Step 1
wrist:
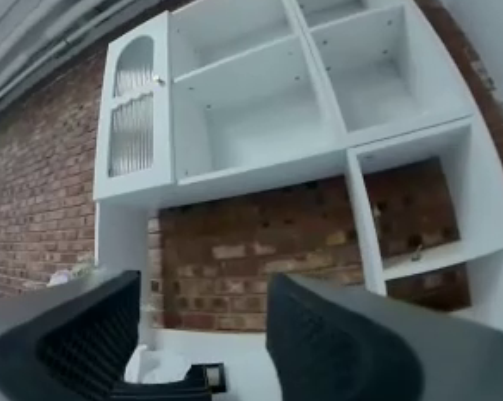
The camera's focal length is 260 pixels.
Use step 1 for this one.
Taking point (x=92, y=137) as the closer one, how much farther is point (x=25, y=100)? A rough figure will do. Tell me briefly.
Just about 0.40 m.
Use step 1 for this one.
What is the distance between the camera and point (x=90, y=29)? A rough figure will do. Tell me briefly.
Maybe 1.23 m.
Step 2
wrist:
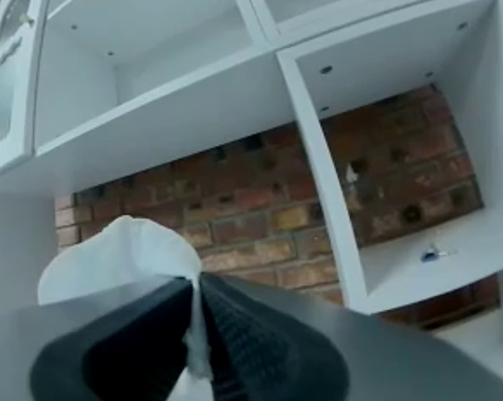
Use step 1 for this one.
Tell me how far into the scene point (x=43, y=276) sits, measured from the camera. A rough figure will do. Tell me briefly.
Around 1.16 m.
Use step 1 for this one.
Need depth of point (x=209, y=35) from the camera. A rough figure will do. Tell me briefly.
The depth is 0.84 m.
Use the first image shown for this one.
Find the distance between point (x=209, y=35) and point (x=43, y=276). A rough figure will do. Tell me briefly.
The distance is about 1.49 m.
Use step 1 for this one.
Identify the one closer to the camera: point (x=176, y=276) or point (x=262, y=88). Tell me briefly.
The nearer one is point (x=262, y=88).
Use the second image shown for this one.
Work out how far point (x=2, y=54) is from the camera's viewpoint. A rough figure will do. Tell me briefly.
It's about 0.37 m away.
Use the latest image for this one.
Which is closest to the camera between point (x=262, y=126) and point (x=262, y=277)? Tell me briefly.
That would be point (x=262, y=126).
